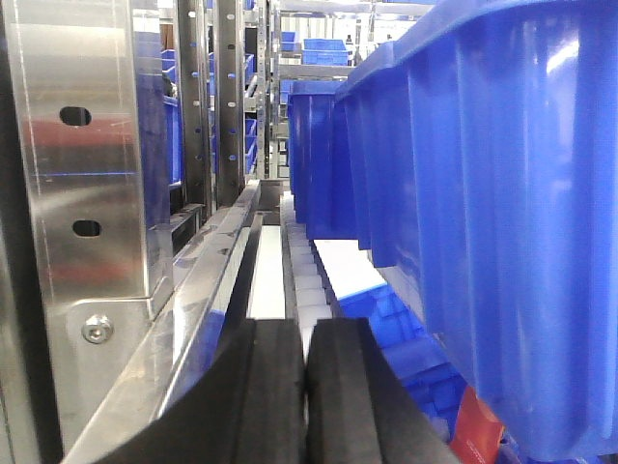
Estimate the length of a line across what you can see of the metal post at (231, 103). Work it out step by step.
Actual span ≈ 5.2 cm
Opposite edges: (215, 103), (243, 103)
Span in the image = 243 − 215 = 28 px
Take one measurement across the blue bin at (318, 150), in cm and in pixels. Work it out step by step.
Actual span ≈ 16.9 cm
Opposite edges: (312, 81), (326, 238)
Span in the image = √((326 − 312)² + (238 − 81)²) = 158 px
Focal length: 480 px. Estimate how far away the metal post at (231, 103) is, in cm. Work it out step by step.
Depth = focal length × actual span / span in the image = 480 × 5.2 / 28 = 89.1 cm
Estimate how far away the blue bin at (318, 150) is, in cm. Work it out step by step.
Depth = focal length × actual span / span in the image = 480 × 16.9 / 158 = 51.3 cm
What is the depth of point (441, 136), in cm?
22.1
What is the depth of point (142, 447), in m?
0.067
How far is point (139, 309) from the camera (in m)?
0.236
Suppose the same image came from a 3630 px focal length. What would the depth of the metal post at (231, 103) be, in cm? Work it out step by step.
Depth = focal length × actual span / span in the image = 3630 × 5.2 / 28 = 674.1 cm
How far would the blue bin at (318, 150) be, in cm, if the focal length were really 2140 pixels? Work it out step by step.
Depth = focal length × actual span / span in the image = 2140 × 16.9 / 158 = 228.9 cm
